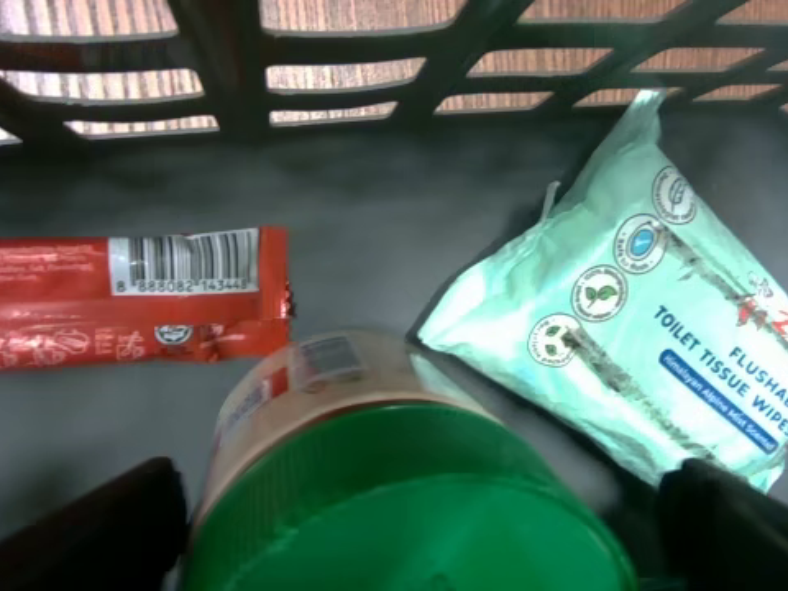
From the wrist cam's viewpoint, getting the tool on the barcode seen at [202, 263] means going up.
The straight-line distance between the gripper tips and the teal packet seen at [624, 317] is 2.7 in.
From where the picture was taken, the green ribbed cap seen at [403, 499] is about 2.6 in away.
